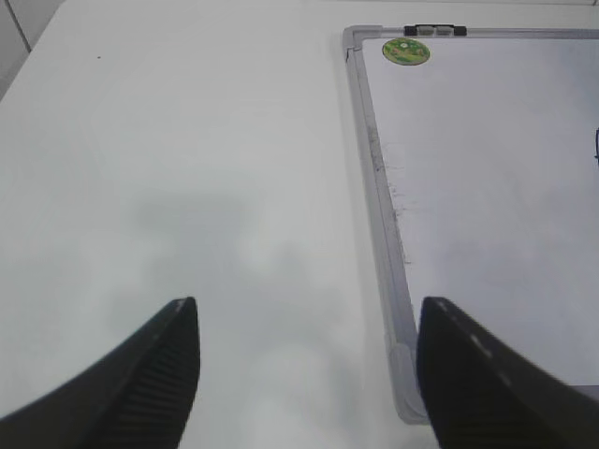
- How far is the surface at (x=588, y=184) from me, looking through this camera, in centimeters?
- 41.5 centimeters.
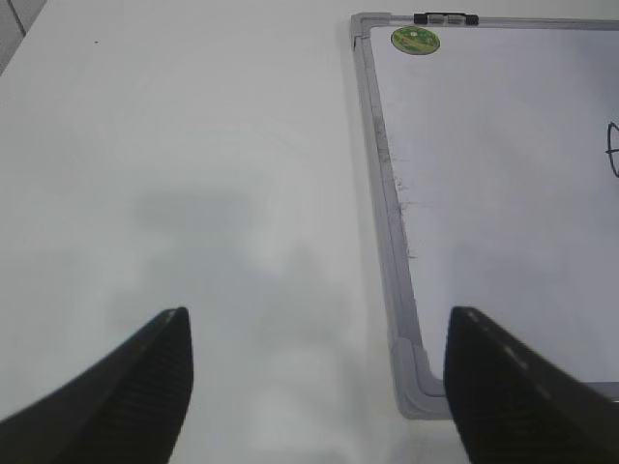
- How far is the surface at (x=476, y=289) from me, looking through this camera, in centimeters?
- 35.0 centimeters.
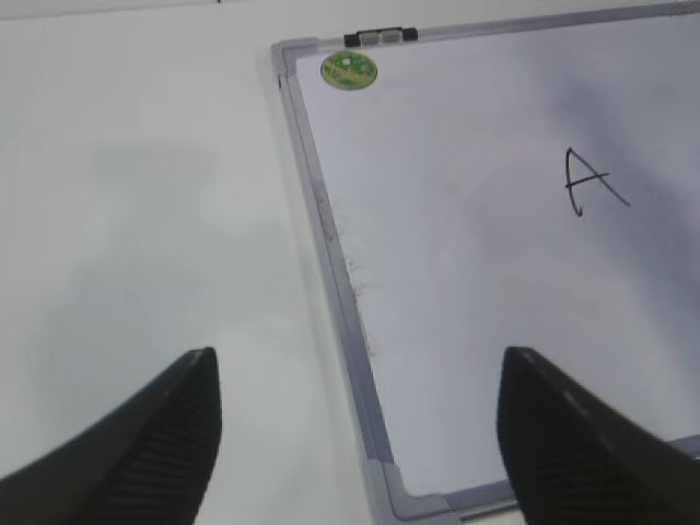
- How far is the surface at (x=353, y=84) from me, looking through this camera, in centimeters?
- 51.4 centimeters.
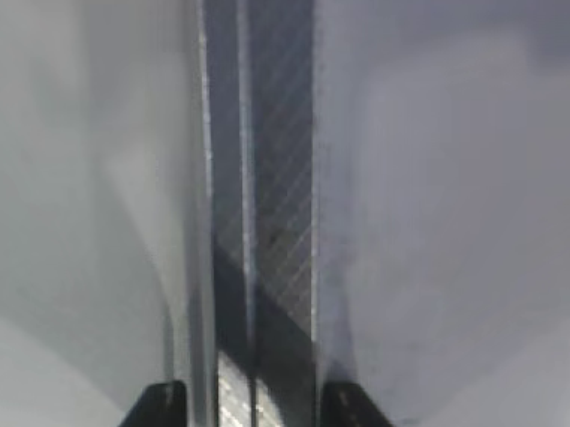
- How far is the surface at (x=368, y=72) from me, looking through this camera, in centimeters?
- 11.3 centimeters.
